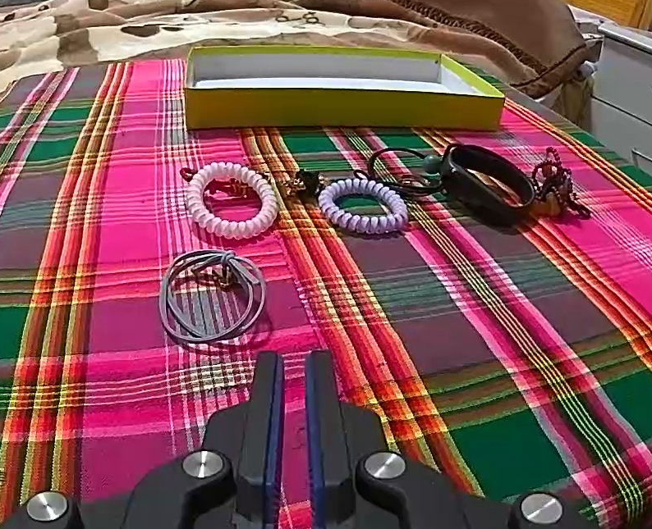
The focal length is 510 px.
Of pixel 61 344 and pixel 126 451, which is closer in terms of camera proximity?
pixel 126 451

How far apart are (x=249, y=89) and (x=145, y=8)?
979mm

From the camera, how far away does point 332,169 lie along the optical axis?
0.34 m

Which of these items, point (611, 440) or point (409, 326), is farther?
point (409, 326)

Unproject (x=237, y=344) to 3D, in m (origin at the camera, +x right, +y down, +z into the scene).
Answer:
(-0.036, 0.033, 0.203)

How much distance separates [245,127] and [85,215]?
0.17 metres

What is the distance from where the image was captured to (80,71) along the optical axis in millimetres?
509

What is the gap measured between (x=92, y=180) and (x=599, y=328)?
310mm

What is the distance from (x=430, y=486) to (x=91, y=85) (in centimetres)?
52.0

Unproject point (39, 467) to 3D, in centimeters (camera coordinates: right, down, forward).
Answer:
(-9.6, 7.1, 14.1)

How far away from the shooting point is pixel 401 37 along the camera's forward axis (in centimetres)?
105.2

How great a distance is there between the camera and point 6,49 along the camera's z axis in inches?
30.64

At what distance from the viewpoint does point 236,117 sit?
0.38 metres

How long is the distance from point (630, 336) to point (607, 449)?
0.256ft

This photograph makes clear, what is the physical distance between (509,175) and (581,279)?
9.7cm

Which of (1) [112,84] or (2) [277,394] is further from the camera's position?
(1) [112,84]

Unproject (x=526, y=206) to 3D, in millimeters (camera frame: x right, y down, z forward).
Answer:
(127, -35, 298)

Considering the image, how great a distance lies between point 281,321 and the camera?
0.710 ft

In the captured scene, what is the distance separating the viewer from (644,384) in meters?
0.20

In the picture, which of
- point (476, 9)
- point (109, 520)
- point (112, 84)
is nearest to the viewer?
point (109, 520)

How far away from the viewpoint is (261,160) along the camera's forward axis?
341 millimetres

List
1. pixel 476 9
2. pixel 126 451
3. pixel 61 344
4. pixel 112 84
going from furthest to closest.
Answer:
pixel 476 9, pixel 112 84, pixel 61 344, pixel 126 451

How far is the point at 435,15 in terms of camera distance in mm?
1081
